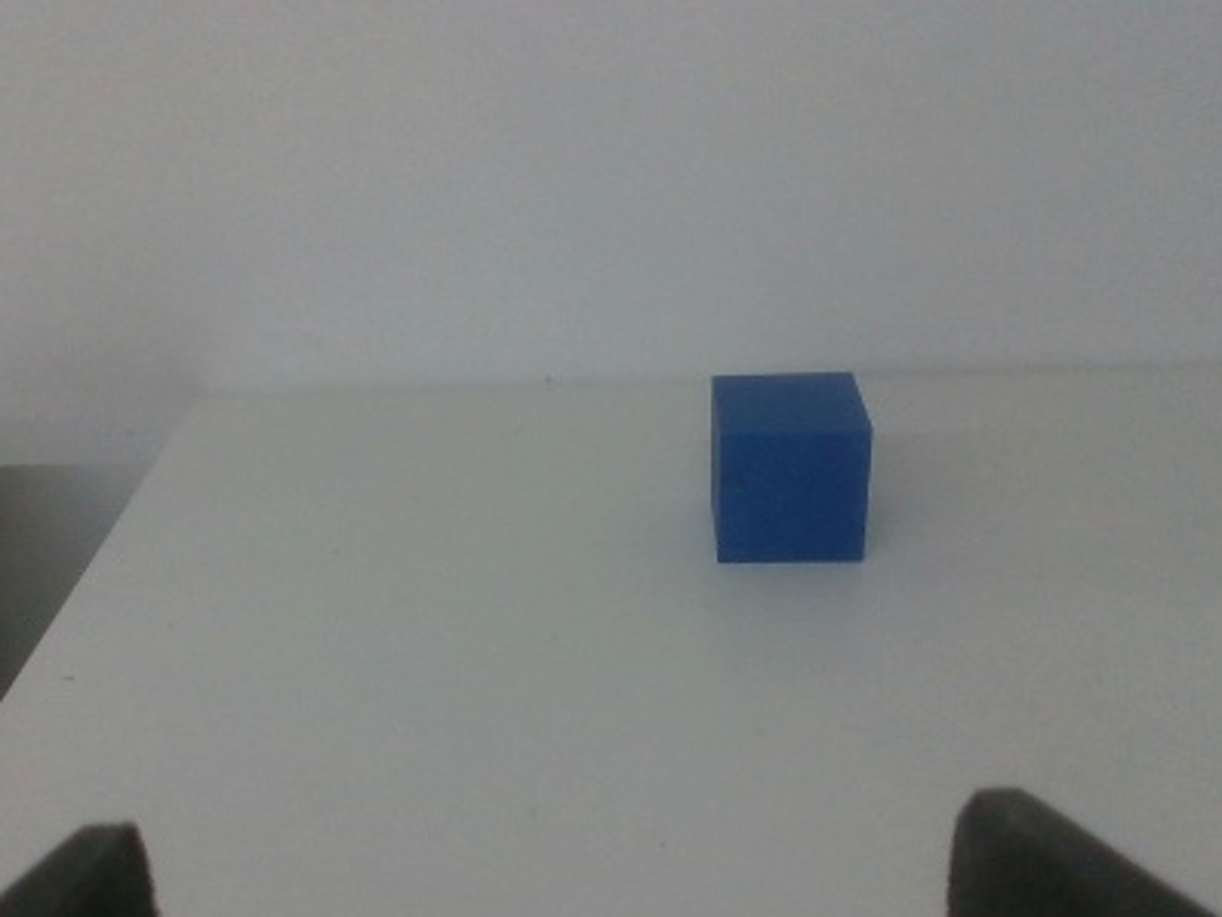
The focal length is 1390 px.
I'm wondering whether the blue cube is less wide than 0.03m.
no
How far does the camera sit from the blue cube?
It's roughly 0.459m from the lens.
